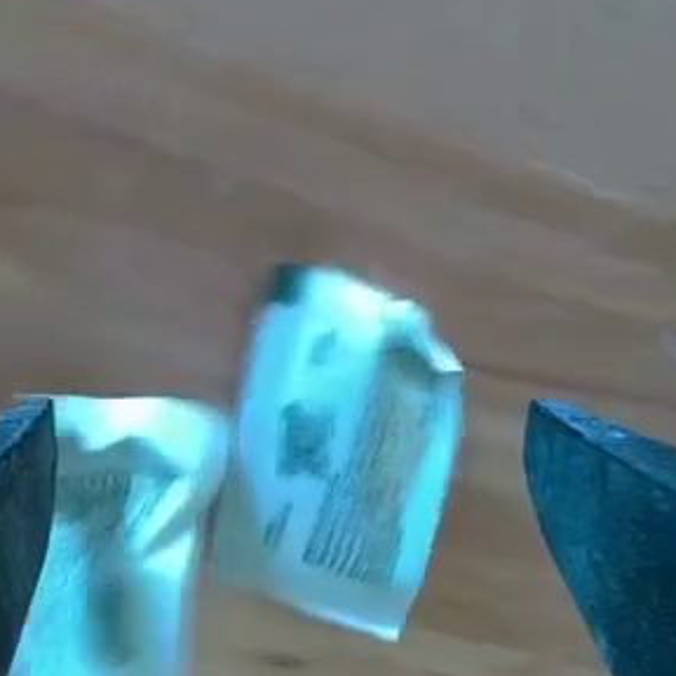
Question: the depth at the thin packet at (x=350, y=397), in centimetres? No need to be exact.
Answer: 12 centimetres

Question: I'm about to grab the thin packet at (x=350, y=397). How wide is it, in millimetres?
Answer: 36 millimetres

